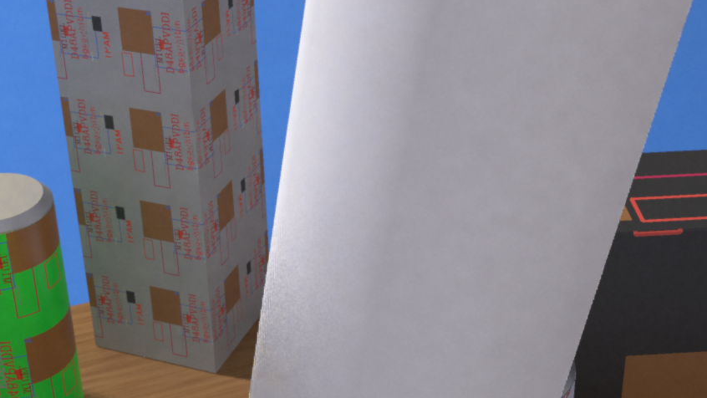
Operator: Say the depth of pixel (x=98, y=324). Roughly is fine. Reply in plain English.
Robot: It's roughly 0.71 meters from the lens.
Operator: Checking: how far is pixel (x=402, y=29) from my camera right now? Roughly is fine. Reply in plain English.
Robot: About 0.26 meters from the camera.
Operator: Depth of pixel (x=77, y=285) from the viewer? Roughly is fine. Reply in plain English.
Robot: Roughly 0.77 meters from the viewpoint.
Operator: What is the distance between pixel (x=77, y=285) and pixel (x=260, y=227), measured point to point? Roughly is fine. Reply in plain English.
Robot: My estimate is 0.13 meters.
Operator: Roughly how far is pixel (x=342, y=98) from pixel (x=94, y=308) in the actual scene? Roughly is fine. Reply in plain English.
Robot: Straight line: 0.46 meters.
Operator: Which is farther from the spot the photo was taken from, pixel (x=342, y=98) or pixel (x=94, y=308)? Reply in plain English.
Robot: Pixel (x=94, y=308) lies farther out.
